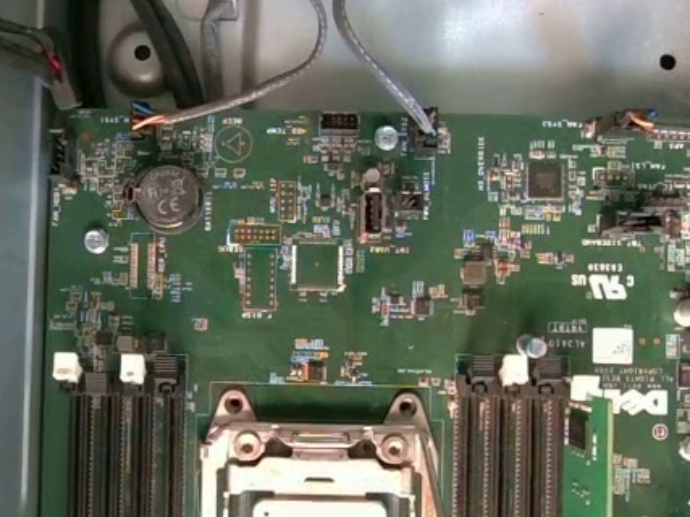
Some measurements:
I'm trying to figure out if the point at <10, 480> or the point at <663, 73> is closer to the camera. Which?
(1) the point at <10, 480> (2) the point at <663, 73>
1
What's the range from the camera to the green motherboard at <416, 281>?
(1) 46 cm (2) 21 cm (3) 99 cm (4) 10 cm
2
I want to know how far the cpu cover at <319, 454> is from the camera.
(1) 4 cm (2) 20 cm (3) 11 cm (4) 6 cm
2
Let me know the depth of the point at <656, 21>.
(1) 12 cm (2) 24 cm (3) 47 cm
2
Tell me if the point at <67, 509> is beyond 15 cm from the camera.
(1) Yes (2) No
1
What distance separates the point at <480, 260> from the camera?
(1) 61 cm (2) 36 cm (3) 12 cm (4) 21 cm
4
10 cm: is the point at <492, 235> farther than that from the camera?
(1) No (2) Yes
2
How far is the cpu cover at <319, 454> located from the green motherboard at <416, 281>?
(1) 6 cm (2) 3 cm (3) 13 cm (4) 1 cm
1
